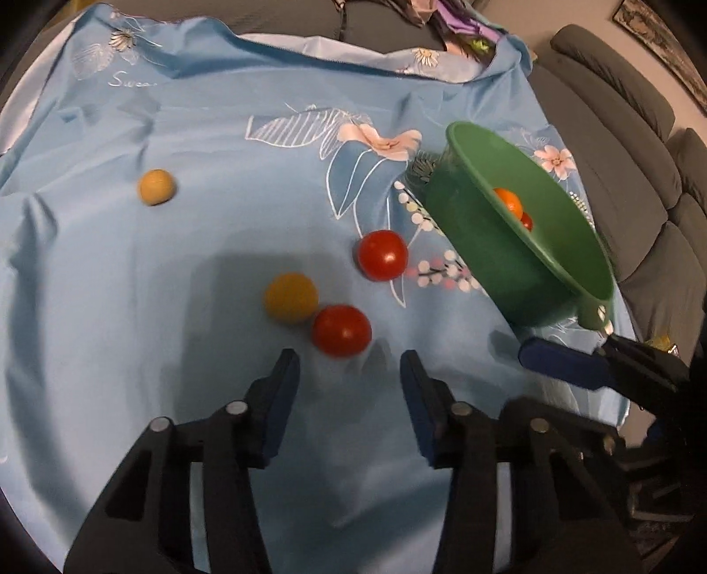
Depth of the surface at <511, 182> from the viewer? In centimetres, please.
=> 25.5
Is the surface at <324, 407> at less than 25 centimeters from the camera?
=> Yes
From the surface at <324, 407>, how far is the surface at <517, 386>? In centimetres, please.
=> 10.9
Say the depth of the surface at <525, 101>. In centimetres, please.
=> 47.5
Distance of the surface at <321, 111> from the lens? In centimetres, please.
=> 20.5
